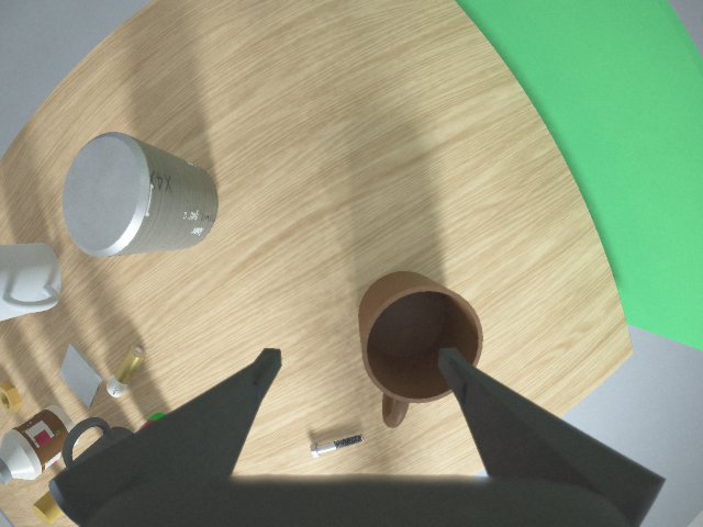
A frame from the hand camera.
Q1. Check if the can @ (135, 199) is closer to camera than the nut @ (12, 397).
A1. Yes.

Q2. camera to the battery @ (125, 370) distance pls
I need it in meters. No need to be exact. Number only.
A2. 0.25

Q3. What is the distance between the camera and the mug @ (413, 338) (meters)? No need to be exact. Number only.
A3. 0.26

Q4. What distance is the bottle @ (34, 444) from the camera at (meters)? No need to be exact. Number only.
A4. 0.21

Q5. Estimate the distance from the camera to the tile @ (80, 374). I need it in meters. No need to be exact. Number only.
A5. 0.27

Q6. What distance is point (342, 97) from the camera at (meters)? No need to be exact. Number only.
A6. 0.25

Q7. Tell me how far into the scene the bolt @ (334, 445) sits, measured from the camera. I need it in meters. No need to be exact. Number only.
A7. 0.27

